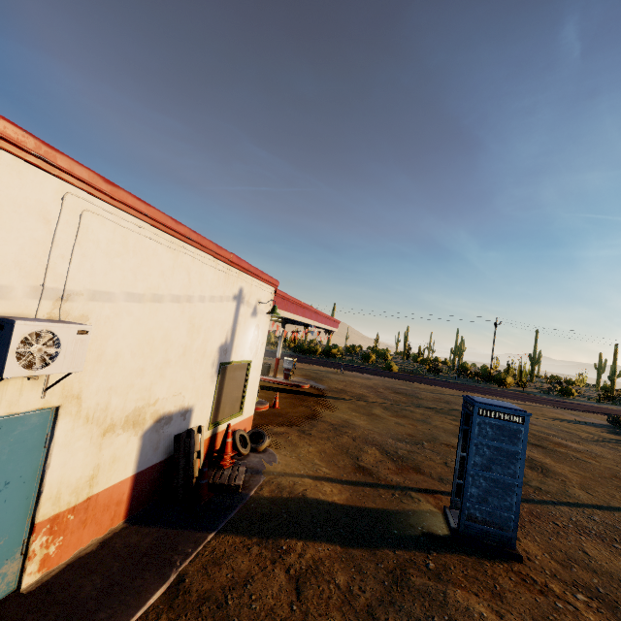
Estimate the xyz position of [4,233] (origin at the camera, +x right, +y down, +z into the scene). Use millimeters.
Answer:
(-3006, -757, 3049)

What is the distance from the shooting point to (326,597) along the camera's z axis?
4.31m

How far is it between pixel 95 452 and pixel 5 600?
63.5 inches

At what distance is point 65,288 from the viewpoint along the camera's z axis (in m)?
3.66

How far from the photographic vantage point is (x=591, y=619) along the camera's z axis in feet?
15.2

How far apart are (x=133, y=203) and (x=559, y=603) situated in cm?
885

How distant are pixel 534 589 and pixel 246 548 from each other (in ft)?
15.6

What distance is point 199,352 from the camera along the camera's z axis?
6.48 meters

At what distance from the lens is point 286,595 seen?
13.9 feet

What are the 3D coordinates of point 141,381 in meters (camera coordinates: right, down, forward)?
(-2.74, 1.16, 5.03)

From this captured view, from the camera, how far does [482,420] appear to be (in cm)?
619

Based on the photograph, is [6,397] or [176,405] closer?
[6,397]

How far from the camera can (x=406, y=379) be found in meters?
30.1

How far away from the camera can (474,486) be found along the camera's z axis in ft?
20.0

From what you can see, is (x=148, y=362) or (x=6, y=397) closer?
(x=6, y=397)

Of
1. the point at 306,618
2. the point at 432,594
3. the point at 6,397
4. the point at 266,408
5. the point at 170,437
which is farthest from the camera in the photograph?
the point at 266,408

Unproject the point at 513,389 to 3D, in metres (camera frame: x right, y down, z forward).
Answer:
(24.33, 9.46, 37.16)

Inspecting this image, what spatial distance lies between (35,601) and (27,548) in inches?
22.2

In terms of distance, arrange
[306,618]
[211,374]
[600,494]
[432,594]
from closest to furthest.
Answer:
[306,618]
[432,594]
[211,374]
[600,494]

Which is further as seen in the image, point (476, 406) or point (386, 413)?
point (386, 413)

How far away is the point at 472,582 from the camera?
197 inches

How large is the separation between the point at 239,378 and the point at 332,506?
3866 mm

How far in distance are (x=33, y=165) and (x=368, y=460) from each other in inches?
390
